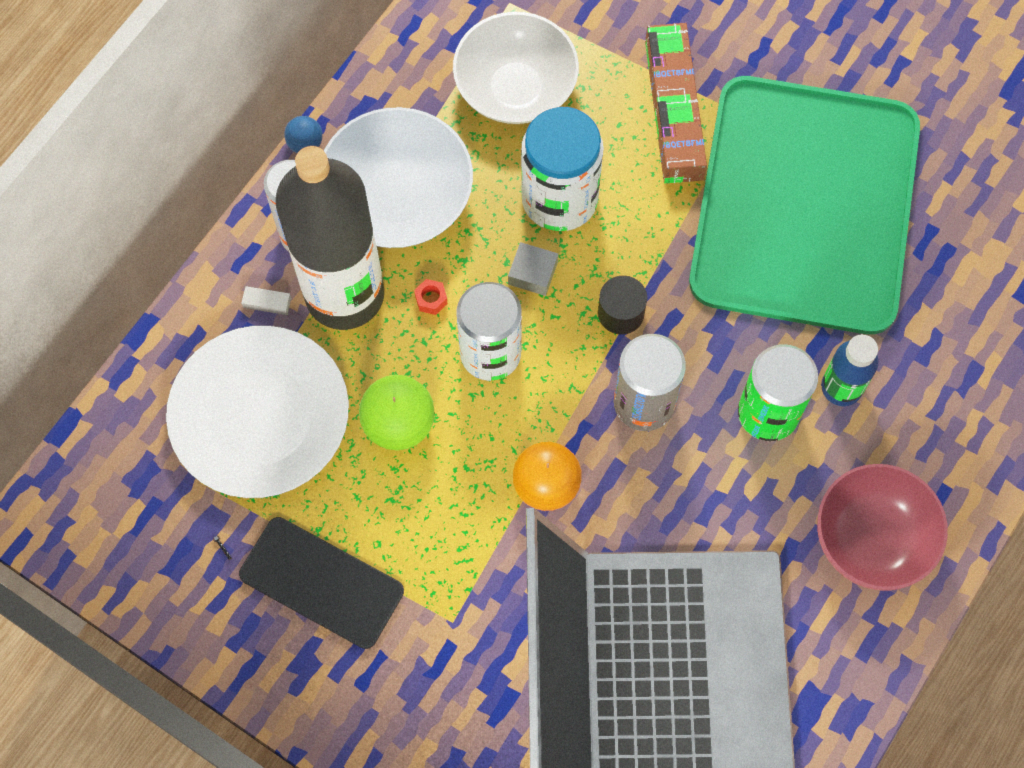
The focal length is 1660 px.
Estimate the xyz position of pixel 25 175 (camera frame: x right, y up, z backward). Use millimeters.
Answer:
(-478, 205, -1636)

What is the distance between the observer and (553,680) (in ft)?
5.054

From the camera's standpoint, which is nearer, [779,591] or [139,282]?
[779,591]

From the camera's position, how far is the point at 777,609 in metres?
1.691

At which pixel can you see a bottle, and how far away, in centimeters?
[331,239], 159.2 centimeters

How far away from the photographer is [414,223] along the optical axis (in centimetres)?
184.6

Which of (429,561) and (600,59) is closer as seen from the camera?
(429,561)

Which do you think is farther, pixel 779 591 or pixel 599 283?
pixel 599 283

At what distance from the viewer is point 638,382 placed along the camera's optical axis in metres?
1.657

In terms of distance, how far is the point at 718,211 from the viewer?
1.852 m

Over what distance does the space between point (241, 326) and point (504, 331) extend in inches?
12.47

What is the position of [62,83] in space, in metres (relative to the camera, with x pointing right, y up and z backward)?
(-0.756, 0.506, -2.799)

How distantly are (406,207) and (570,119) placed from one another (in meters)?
0.227

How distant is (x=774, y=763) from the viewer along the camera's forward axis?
163.9cm

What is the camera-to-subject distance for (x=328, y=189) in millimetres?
1555

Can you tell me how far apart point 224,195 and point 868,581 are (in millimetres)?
927

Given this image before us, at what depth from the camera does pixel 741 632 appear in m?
1.683

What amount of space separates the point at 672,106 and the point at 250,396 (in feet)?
1.859
